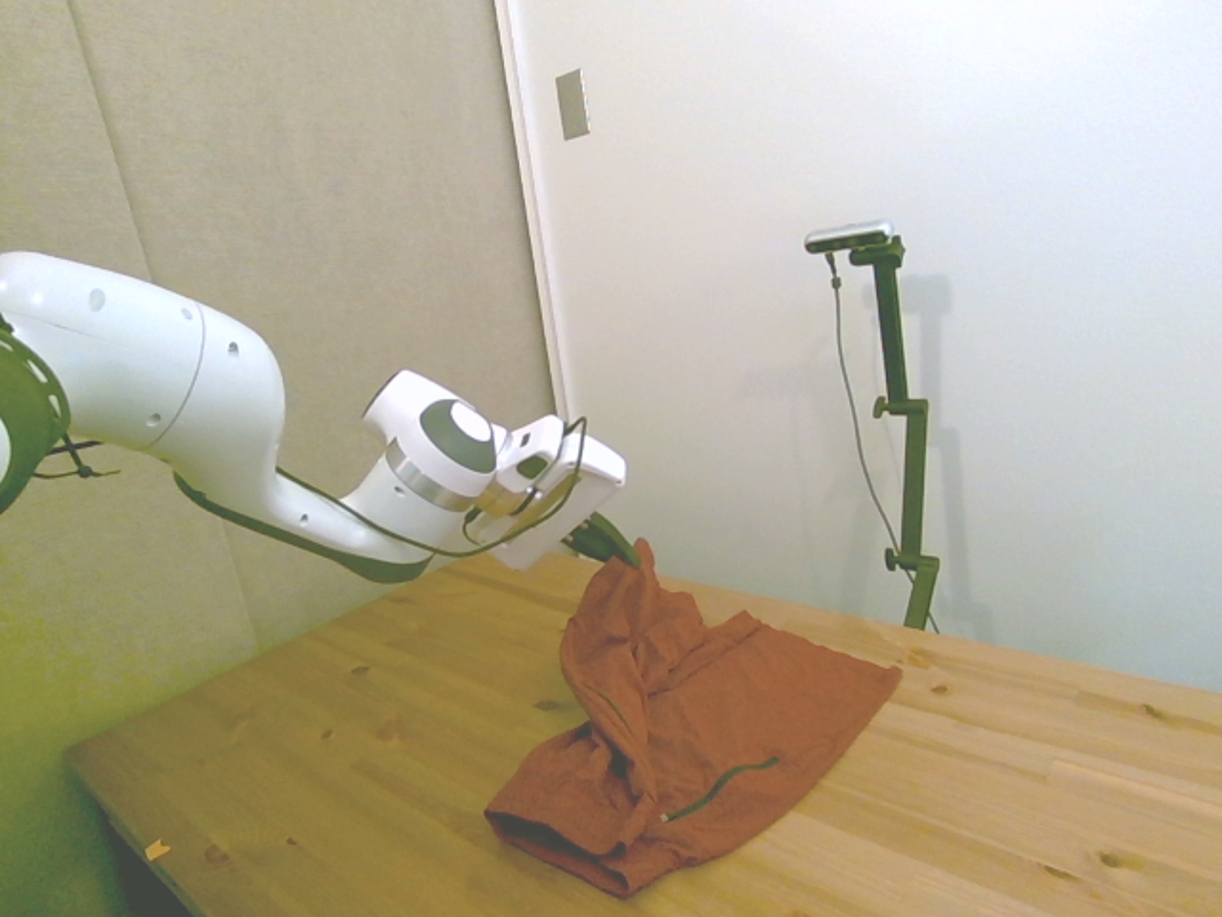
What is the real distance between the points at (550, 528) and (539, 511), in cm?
2.6
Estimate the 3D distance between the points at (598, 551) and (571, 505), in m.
0.081
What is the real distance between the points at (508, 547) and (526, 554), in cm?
2.2
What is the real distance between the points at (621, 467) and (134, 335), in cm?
46.3
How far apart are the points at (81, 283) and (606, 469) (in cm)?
47.1
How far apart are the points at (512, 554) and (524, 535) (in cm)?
3.6
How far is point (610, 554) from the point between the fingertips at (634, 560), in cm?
3.6
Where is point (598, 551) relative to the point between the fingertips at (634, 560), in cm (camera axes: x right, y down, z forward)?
-4.3, -1.4, -2.0
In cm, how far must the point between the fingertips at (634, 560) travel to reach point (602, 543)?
5.3
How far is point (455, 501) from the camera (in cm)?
68.4
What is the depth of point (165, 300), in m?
0.476
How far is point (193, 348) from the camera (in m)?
0.477
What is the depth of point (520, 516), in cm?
83.7
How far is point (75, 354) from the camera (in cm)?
42.8
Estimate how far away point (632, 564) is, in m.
0.875
